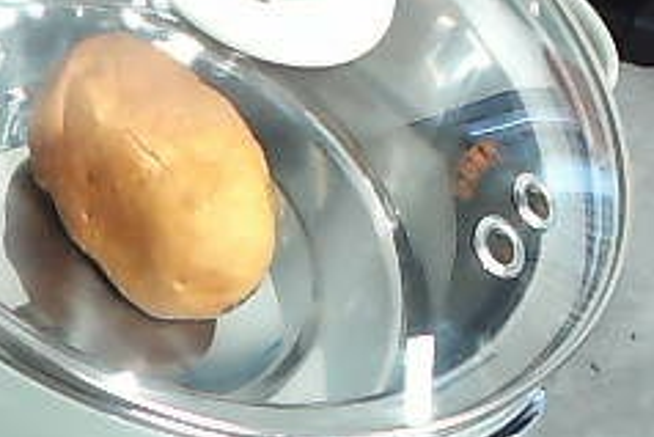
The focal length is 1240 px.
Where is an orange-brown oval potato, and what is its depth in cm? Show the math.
Position in the image: (149, 166)
Opposite edges: (58, 70), (255, 285)
Apparent span = sqrt((255 - 58)^2 + (285 - 70)^2) = 292 px
Actual span ≈ 8.6 cm
Distance = focal length * actual span / apparent span = 1240 * 8.6 / 292 = 36.5 cm
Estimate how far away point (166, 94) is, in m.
0.37
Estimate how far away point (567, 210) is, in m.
0.36
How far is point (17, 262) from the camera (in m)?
0.40
